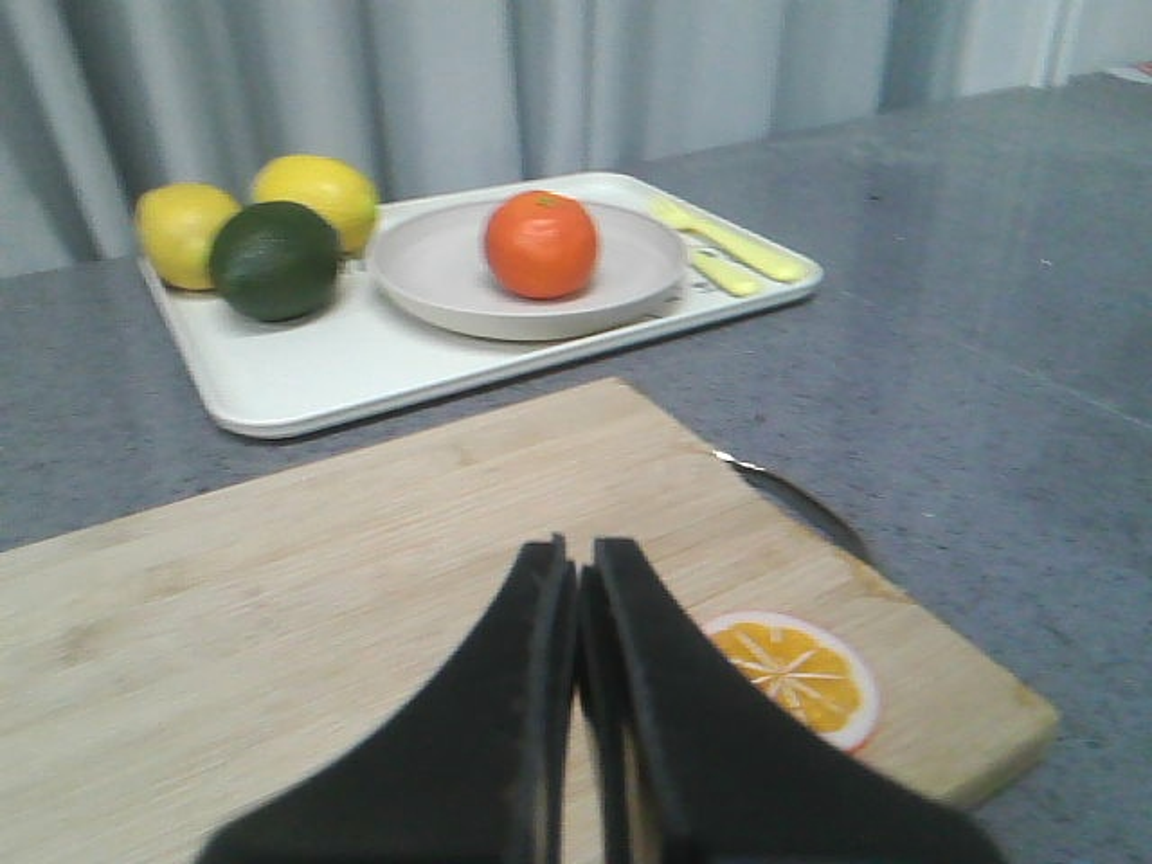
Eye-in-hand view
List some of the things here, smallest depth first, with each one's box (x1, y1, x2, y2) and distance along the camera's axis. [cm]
citrus slice: [704, 612, 880, 751]; 27.5 cm
wooden cutting board: [0, 380, 1057, 864]; 27.7 cm
white tray: [140, 173, 823, 439]; 48.2 cm
orange fruit: [484, 191, 599, 299]; 50.8 cm
yellow lemon: [135, 182, 241, 290]; 52.1 cm
yellow lemon: [252, 155, 380, 257]; 56.8 cm
light gray plate: [365, 200, 688, 340]; 57.9 cm

